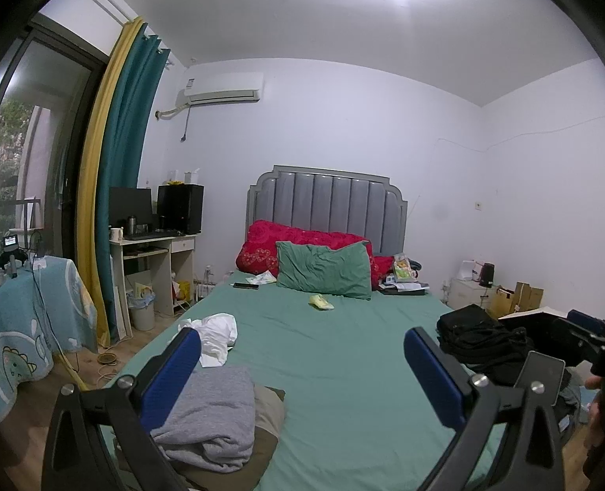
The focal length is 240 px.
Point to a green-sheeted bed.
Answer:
(342, 364)

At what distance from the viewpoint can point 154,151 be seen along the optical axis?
6.807 feet

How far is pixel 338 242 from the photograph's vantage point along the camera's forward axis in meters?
1.86

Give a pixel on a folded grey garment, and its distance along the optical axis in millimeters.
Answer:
[213, 415], 330 millimeters

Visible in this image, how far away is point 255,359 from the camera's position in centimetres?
69.2

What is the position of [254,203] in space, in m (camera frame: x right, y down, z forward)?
(-0.447, -0.395, 2.217)

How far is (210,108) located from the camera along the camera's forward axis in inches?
85.72

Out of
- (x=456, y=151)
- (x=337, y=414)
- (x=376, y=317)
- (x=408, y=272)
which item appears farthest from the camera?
(x=456, y=151)

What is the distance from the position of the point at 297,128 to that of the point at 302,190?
25.14 inches

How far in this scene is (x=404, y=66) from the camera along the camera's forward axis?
76.77 inches

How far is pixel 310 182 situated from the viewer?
2.19m

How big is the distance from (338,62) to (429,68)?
101.1 cm

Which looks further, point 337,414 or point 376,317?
point 376,317

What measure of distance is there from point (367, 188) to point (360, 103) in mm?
926

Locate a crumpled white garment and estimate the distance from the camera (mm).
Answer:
(215, 336), 730 mm

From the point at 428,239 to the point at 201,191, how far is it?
2254 millimetres

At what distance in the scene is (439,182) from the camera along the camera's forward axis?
218.8 cm

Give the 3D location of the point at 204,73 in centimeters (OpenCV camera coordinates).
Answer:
(-113.2, -202.9, 214.6)

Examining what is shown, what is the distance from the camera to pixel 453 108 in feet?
6.91

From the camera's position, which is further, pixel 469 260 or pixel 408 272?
pixel 469 260
